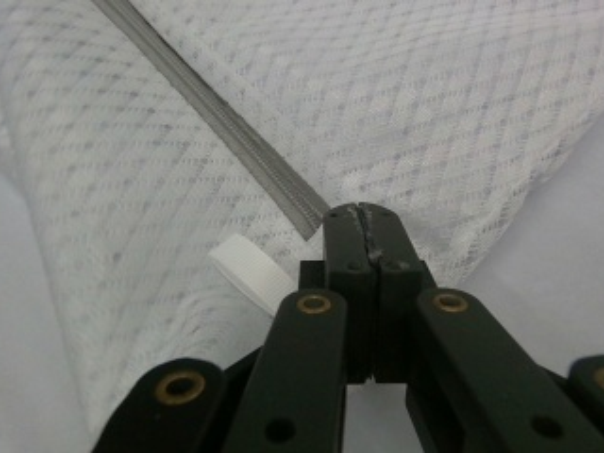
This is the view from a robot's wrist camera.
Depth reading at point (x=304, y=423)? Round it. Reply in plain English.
The range from the camera to point (x=304, y=423) is 0.05 metres.
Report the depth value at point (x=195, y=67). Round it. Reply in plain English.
Point (x=195, y=67) is at a depth of 0.15 metres.
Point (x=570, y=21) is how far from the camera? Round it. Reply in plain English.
The estimated depth of point (x=570, y=21) from the camera is 0.14 metres.
